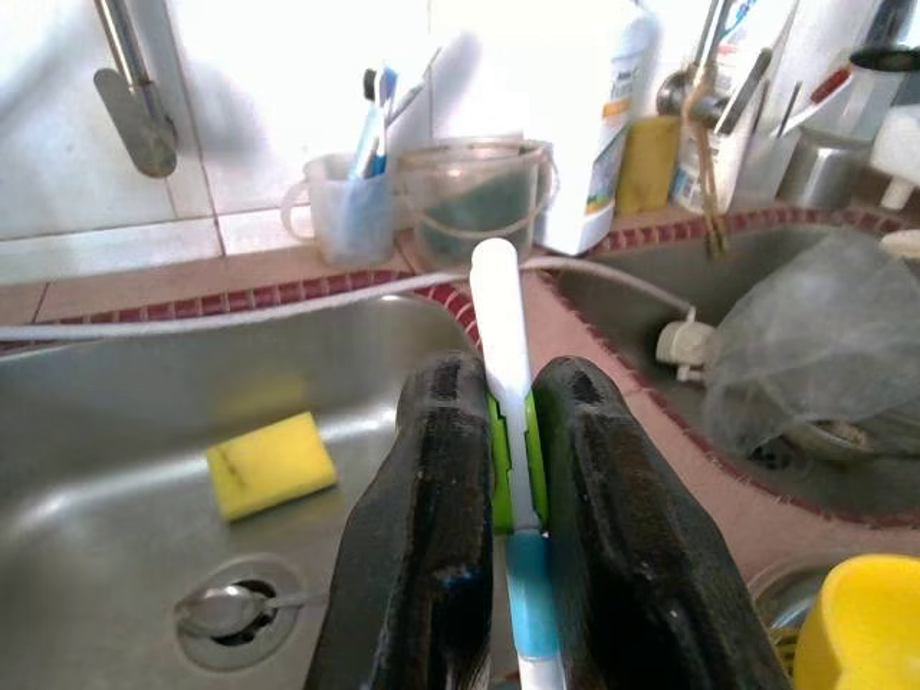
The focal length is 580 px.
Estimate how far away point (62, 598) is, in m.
0.42
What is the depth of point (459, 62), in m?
0.49
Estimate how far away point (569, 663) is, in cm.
7.1
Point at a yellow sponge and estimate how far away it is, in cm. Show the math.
Pixel: (276, 463)
Opposite edges: (214, 486), (322, 446)
Apparent span = sqrt((322 - 214)^2 + (486 - 446)^2) = 115 px
Real span ≈ 9.0 cm
Distance from the camera = focal length * real span / apparent span = 580 * 9.0 / 115 = 45.4 cm
